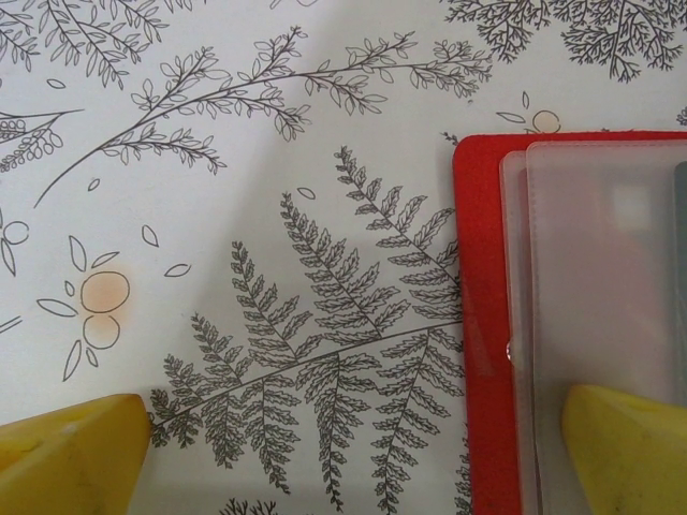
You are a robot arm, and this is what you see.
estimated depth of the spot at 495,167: 106 mm
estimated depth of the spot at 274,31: 120 mm
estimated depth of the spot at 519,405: 99 mm
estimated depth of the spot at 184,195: 112 mm
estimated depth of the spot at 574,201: 104 mm
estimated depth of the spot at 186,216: 111 mm
